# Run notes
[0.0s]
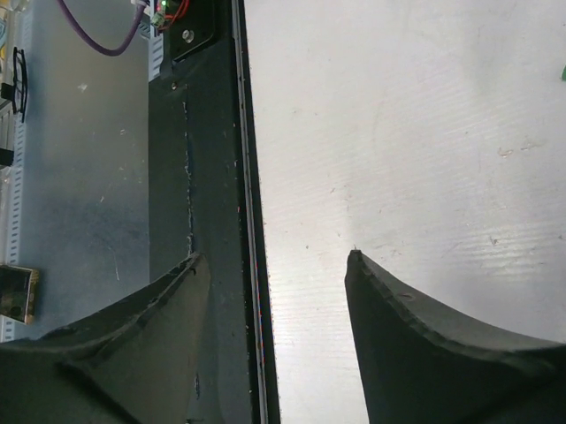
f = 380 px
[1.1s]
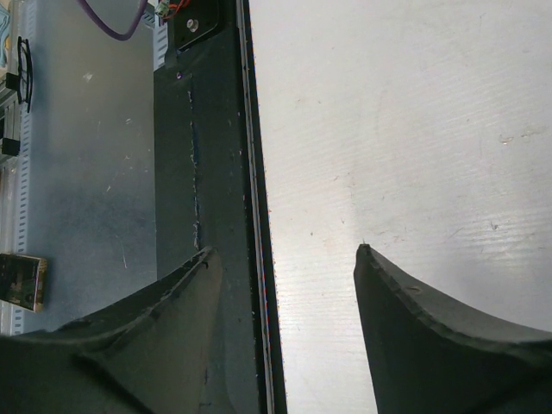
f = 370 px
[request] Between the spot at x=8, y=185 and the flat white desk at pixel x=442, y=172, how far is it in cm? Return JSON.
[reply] {"value_cm": 74.1}
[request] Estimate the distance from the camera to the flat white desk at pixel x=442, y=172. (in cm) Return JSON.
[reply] {"value_cm": 25.0}
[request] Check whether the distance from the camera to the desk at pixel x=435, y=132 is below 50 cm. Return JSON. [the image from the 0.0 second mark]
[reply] {"value": true}
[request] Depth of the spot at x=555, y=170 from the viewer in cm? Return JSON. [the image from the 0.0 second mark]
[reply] {"value_cm": 22.1}
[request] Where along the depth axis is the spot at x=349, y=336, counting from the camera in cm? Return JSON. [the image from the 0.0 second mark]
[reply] {"value_cm": 27.8}
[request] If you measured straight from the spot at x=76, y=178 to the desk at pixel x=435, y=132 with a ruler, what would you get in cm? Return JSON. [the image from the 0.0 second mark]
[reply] {"value_cm": 47.7}
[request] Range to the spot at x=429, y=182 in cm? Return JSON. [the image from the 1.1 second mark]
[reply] {"value_cm": 25.3}
